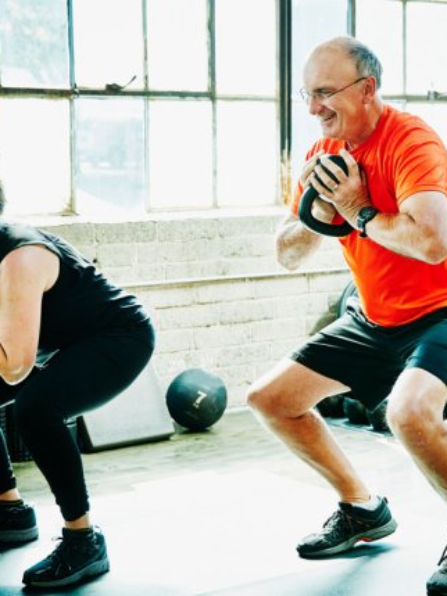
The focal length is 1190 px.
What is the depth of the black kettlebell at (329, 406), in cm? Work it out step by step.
Endpoints: (315, 406), (343, 406)
Actual span ≈ 13.2 cm
Span in pixels = 343 − 315 = 28 px
Depth = focal length × actual span / span in pixels = 1190 × 13.2 / 28 = 561.0 cm
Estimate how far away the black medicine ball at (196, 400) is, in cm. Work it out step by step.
Endpoints: (196, 368), (196, 432)
Actual span ≈ 27.8 cm
Span in pixels = 432 − 368 = 64 px
Depth = focal length × actual span / span in pixels = 1190 × 27.8 / 64 = 516.9 cm
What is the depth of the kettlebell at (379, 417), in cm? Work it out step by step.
Endpoints: (382, 400), (385, 432)
Actual span ≈ 14.0 cm
Span in pixels = √((385 − 382)² + (432 − 400)²) = 32 px
Depth = focal length × actual span / span in pixels = 1190 × 14.0 / 32 = 520.6 cm
